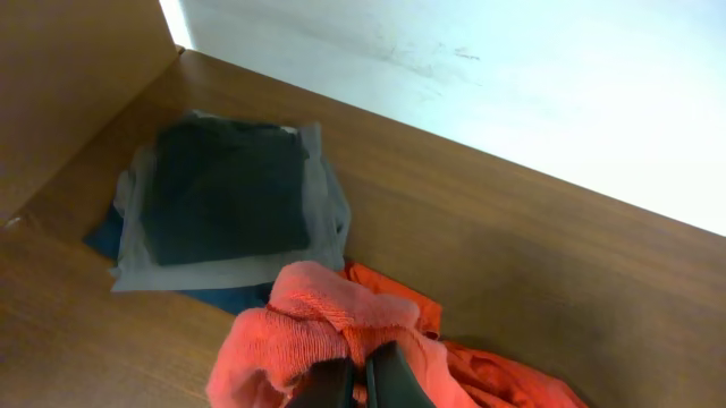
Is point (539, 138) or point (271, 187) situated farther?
point (539, 138)

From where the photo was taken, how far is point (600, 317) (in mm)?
529

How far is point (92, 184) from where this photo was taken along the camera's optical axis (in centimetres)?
55.1

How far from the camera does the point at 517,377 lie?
1.432 feet

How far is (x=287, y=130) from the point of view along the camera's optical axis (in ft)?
1.784

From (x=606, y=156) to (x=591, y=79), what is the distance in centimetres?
15.2

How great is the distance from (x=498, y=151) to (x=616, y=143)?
17.7 centimetres

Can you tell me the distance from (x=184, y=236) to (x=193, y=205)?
0.123 ft

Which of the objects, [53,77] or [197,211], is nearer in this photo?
[197,211]

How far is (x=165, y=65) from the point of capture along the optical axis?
0.687 m

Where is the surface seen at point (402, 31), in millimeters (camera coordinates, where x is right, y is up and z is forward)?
(56, 258, 545)

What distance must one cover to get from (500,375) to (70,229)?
603 mm

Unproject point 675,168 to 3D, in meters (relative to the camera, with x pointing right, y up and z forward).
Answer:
(0.478, 0.056, 0.558)

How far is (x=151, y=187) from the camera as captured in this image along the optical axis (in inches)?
17.08

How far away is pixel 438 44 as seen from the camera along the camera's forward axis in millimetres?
541

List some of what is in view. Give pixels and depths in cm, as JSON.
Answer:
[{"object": "shirt", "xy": [318, 323], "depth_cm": 8.7}]

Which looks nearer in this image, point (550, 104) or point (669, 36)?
point (669, 36)

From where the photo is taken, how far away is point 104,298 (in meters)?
0.469
